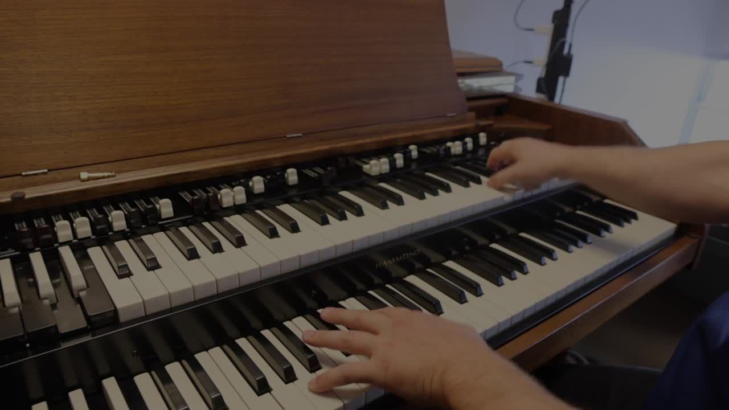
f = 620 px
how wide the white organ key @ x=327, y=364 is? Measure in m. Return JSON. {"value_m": 0.023}
